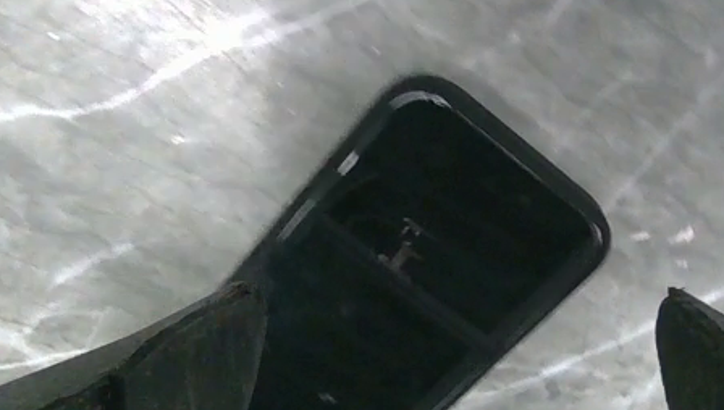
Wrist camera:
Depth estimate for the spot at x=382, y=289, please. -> 19.5 cm
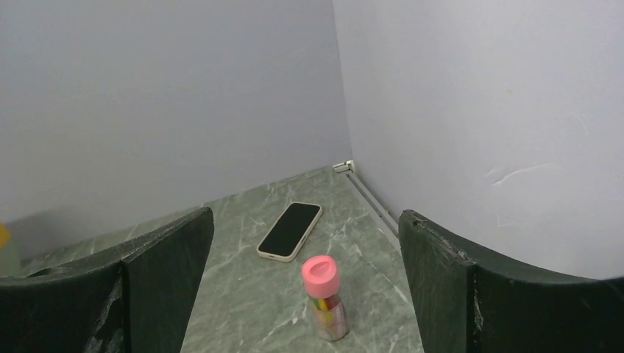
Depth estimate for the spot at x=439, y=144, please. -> 43.5 cm
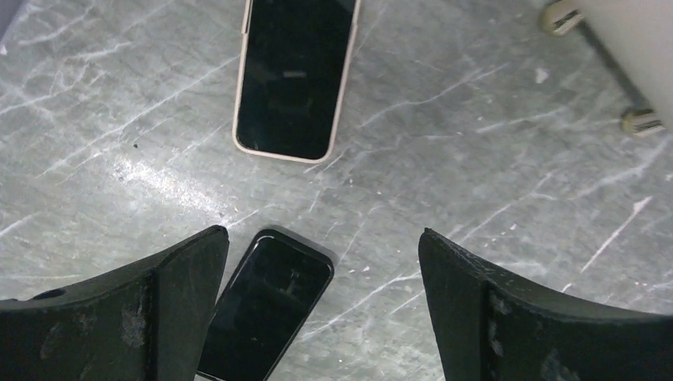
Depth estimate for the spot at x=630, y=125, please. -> 29.7 cm
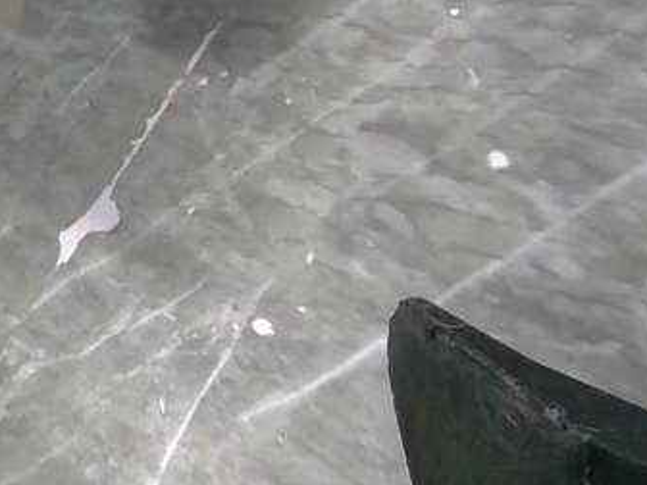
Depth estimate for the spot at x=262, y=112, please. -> 30.6 cm
